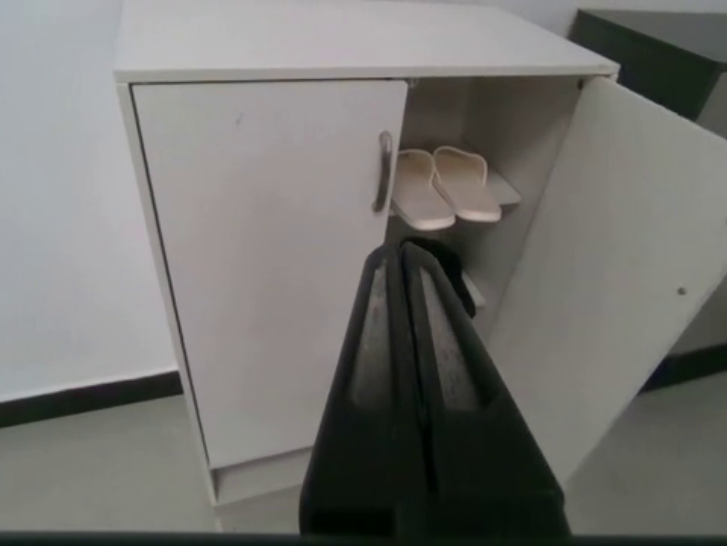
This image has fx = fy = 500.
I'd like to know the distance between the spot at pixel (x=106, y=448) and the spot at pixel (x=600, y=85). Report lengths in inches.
44.1 in
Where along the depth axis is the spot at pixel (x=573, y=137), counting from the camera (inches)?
26.3 in
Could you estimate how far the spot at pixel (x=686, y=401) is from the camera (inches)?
52.6 in
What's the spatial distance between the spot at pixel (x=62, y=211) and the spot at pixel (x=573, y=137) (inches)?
31.2 in
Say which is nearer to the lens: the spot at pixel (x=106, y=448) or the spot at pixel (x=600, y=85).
the spot at pixel (x=600, y=85)
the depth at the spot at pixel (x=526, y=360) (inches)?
32.7 in
